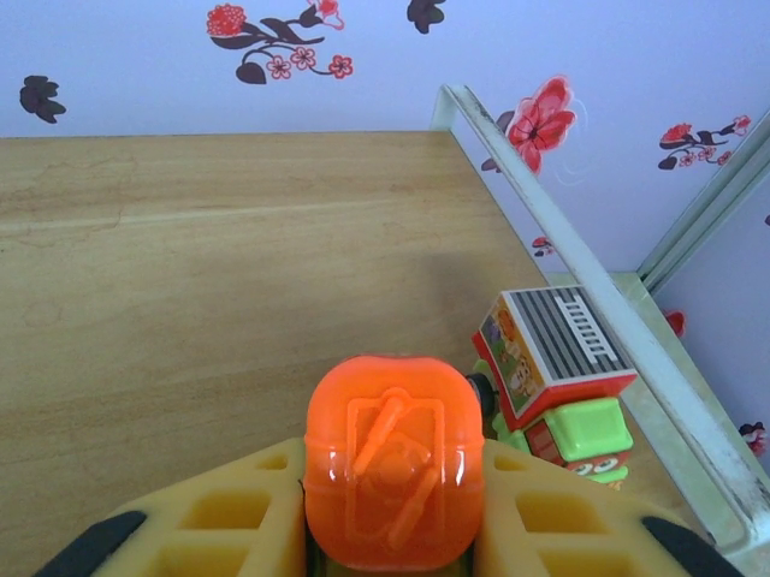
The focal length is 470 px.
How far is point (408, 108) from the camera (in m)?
0.453
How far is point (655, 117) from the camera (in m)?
0.503
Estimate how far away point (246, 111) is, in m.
0.429
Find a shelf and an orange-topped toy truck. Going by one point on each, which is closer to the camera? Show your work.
Shelf: at (217, 265), depth ≈ 16.1 cm
Orange-topped toy truck: at (392, 452), depth ≈ 6.6 cm
Comparison: 6.6 < 16.1
Closer to the camera: orange-topped toy truck
